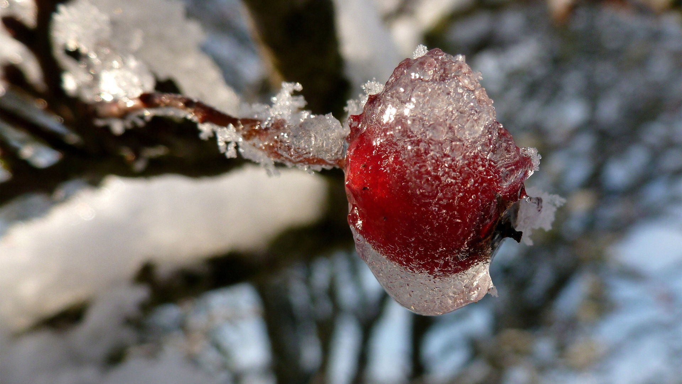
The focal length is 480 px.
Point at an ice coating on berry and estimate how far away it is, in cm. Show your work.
Position in the image: (431, 182)
Endpoints: (431, 314), (433, 49)
Apparent span = sqrt((433 - 431)^2 + (314 - 49)^2) = 265 px
Physical span ≈ 1.4 cm
Distance = focal length * physical span / apparent span = 480 * 1.4 / 265 = 2.5 cm
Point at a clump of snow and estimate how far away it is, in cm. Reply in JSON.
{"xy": [537, 212], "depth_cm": 2.9}
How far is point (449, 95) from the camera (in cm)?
2.4
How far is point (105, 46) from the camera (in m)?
0.039
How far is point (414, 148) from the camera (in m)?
0.024
